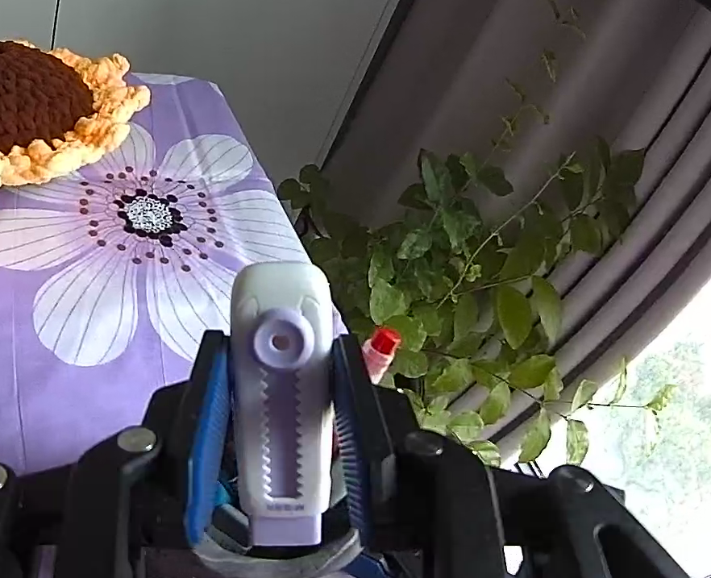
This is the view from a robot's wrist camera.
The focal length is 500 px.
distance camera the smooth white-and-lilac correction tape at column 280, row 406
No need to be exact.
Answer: About 12 centimeters.
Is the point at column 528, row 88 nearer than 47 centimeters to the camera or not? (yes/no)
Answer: No
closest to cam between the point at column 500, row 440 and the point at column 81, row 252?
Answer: Looks like the point at column 81, row 252.
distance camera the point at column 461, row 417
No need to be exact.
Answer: I'd say 55 centimeters.
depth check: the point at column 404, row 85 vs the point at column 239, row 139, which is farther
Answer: I'd go with the point at column 404, row 85.
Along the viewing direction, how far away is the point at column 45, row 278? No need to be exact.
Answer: 25 centimeters or so.
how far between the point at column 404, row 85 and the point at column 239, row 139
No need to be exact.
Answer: Best guess: 51 centimeters.
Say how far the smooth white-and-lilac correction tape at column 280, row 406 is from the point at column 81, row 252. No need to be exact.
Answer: Best guess: 22 centimeters.
